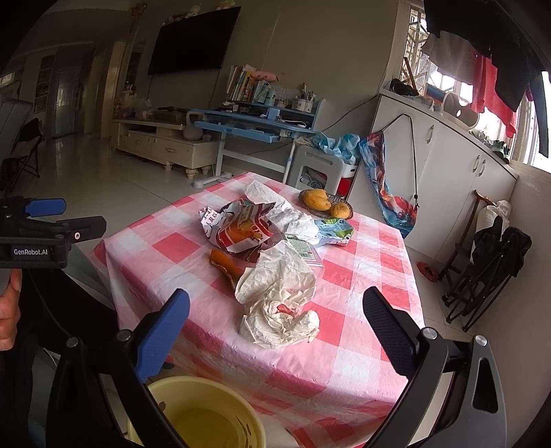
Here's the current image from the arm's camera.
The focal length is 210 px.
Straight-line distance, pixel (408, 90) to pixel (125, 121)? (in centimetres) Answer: 267.0 centimeters
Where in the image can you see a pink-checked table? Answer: (362, 276)
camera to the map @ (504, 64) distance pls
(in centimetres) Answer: I don't see a map.
